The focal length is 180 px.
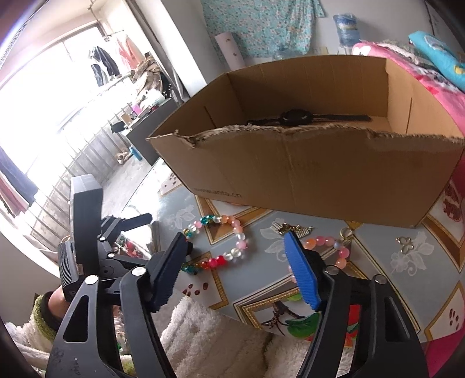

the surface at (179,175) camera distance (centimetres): 22.2
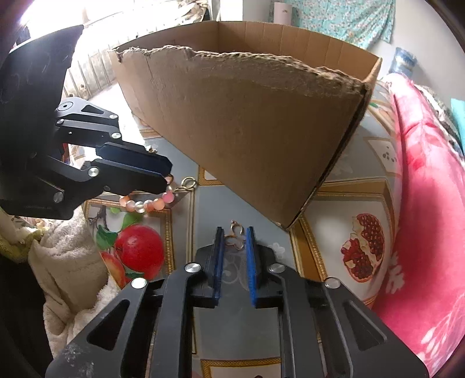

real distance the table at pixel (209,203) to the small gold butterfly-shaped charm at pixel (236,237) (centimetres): 3.6
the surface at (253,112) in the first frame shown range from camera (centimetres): 33.8
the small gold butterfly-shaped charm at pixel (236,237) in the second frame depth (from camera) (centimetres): 12.9
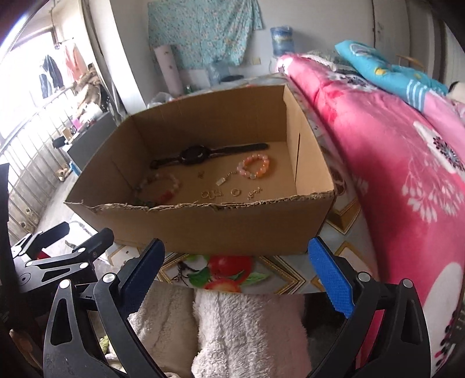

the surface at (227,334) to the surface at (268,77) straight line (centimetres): 77.0
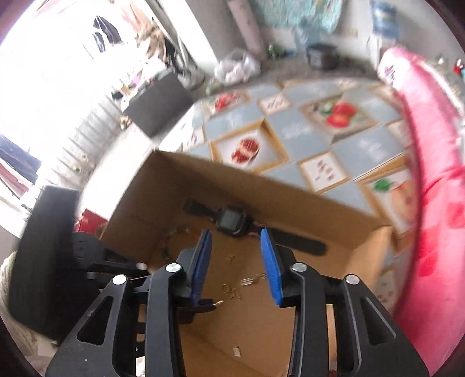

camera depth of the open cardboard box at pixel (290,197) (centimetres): 16.2
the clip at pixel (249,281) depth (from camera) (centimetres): 21.7
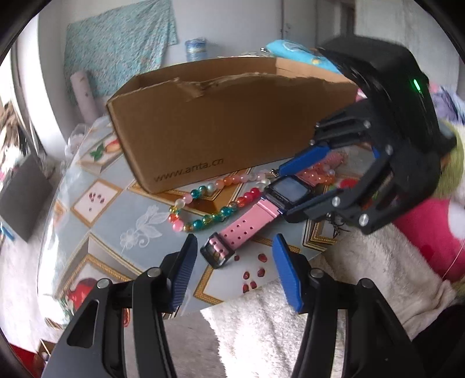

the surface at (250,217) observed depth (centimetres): 16.6
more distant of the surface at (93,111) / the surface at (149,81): surface at (93,111)
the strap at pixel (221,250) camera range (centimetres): 14.8
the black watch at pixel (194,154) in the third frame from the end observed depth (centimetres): 31.5
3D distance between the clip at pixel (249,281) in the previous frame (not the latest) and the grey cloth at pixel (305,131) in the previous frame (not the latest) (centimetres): 27.1
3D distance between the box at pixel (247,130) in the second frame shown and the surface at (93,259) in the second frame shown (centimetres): 16.7
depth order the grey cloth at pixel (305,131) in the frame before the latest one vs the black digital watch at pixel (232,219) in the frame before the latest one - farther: grey cloth
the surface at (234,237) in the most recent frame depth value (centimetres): 15.6
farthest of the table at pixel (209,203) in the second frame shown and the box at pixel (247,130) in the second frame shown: table
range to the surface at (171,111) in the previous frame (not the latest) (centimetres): 143.1
